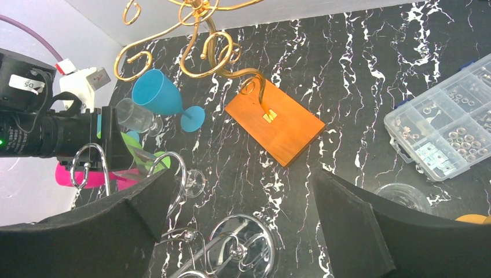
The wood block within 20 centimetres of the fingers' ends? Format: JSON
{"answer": false}
